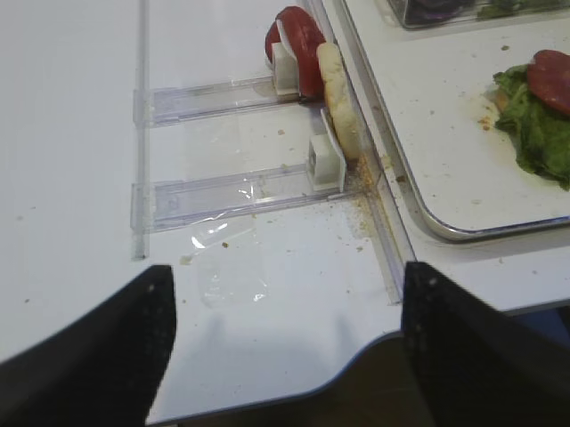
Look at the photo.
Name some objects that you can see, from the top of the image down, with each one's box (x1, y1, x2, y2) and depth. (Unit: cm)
- white tray: [346, 0, 570, 239]; 32.6 cm
- clear plastic container: [132, 0, 403, 305]; 35.5 cm
- red tomato slice: [265, 6, 325, 99]; 34.3 cm
- white plastic block: [273, 43, 298, 95]; 35.3 cm
- bread bun: [317, 43, 362, 164]; 27.8 cm
- red tomato slice: [527, 50, 570, 116]; 33.5 cm
- green lettuce: [493, 66, 570, 190]; 32.6 cm
- bread bun: [493, 89, 509, 112]; 35.7 cm
- white plastic block: [307, 109, 346, 192]; 29.9 cm

